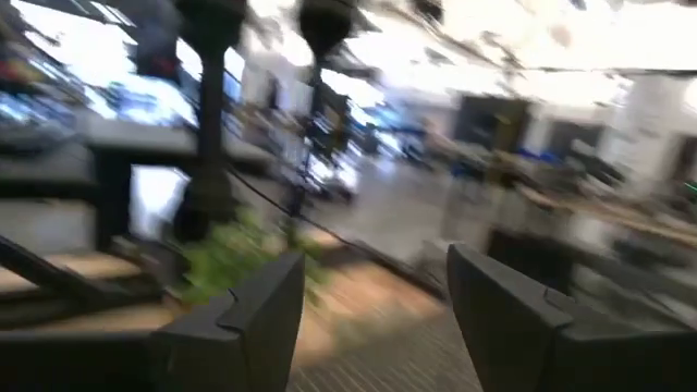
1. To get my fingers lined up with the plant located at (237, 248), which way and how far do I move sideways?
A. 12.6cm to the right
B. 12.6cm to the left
B. 12.6cm to the left
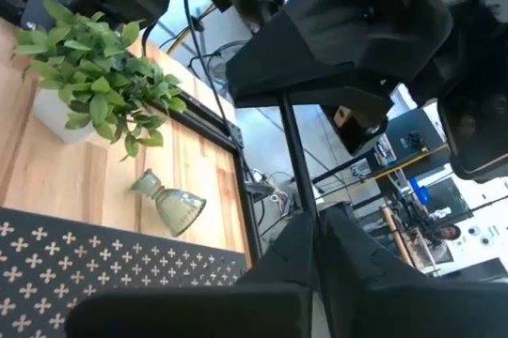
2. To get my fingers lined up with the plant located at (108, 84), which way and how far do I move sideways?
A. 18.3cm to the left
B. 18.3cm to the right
A. 18.3cm to the left
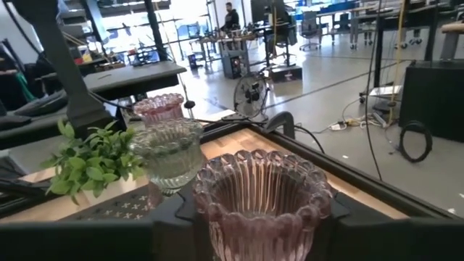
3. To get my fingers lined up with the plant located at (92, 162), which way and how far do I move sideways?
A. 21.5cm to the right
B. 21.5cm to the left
B. 21.5cm to the left
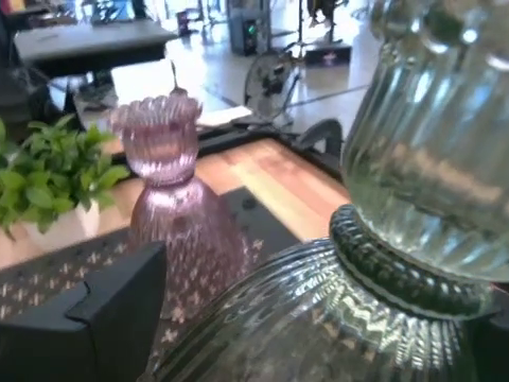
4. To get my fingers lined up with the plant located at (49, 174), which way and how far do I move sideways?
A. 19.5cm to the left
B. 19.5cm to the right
A. 19.5cm to the left
